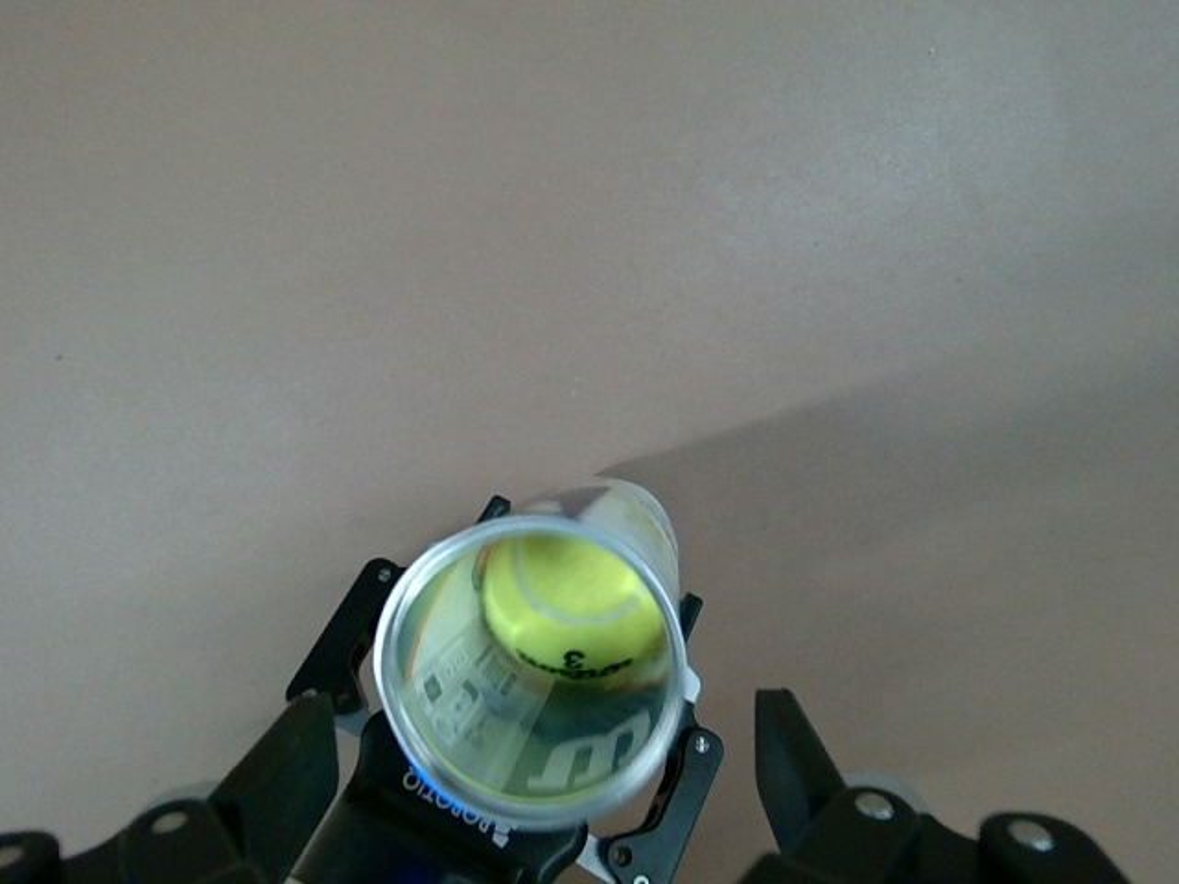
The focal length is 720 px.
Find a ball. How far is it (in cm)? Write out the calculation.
Location: (571, 608)
Opposite edges: (476, 569), (657, 646)
Span in the image = √((657 - 476)² + (646 - 569)²) = 197 px
Physical span ≈ 5.7 cm
Depth = focal length · physical span / span in the image = 720 · 5.7 / 197 = 20.8 cm
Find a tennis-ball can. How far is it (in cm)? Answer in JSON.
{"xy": [529, 654], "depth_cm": 20.9}
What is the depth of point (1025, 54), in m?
0.34
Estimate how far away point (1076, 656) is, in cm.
36.7
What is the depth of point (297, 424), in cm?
38.3
